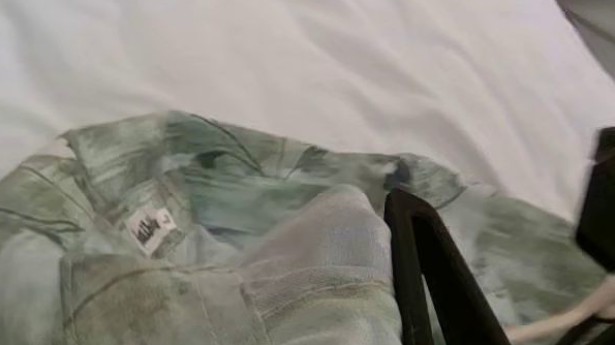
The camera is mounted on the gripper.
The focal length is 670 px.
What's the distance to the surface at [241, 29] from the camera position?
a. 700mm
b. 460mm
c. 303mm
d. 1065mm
b.
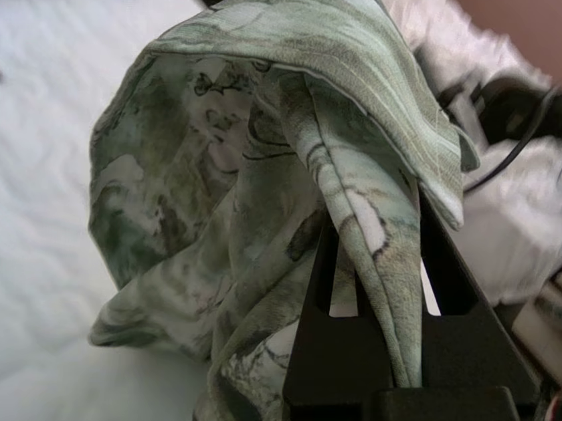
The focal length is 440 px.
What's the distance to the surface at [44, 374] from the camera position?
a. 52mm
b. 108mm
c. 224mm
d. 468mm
d.
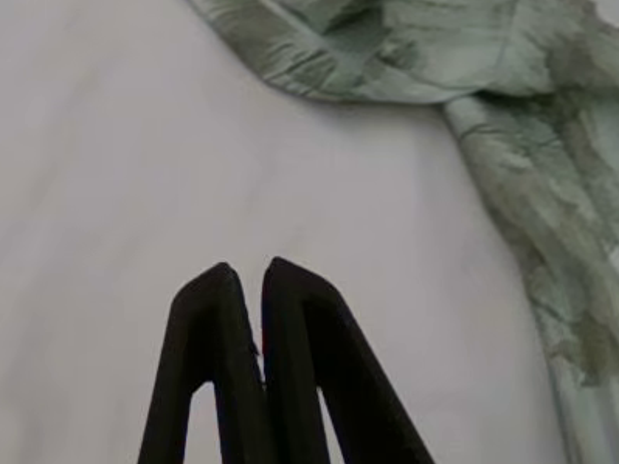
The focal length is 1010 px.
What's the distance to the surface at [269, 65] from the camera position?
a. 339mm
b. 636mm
a.
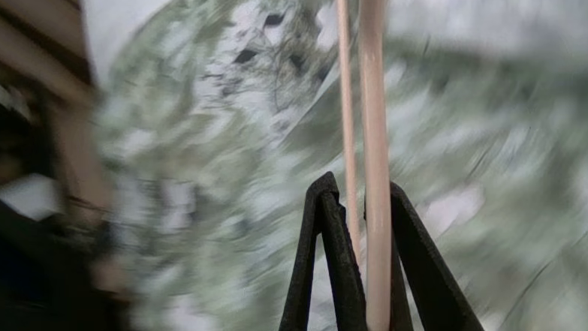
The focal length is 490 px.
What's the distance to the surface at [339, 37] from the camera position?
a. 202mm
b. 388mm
b.
